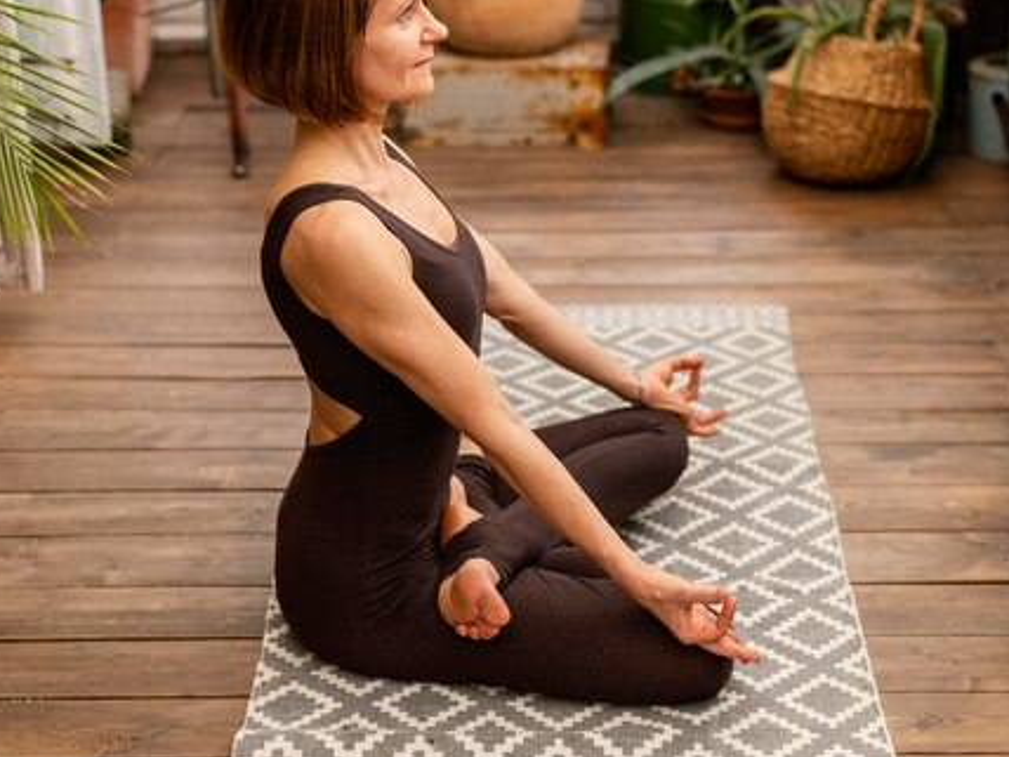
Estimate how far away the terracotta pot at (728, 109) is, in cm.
493.4
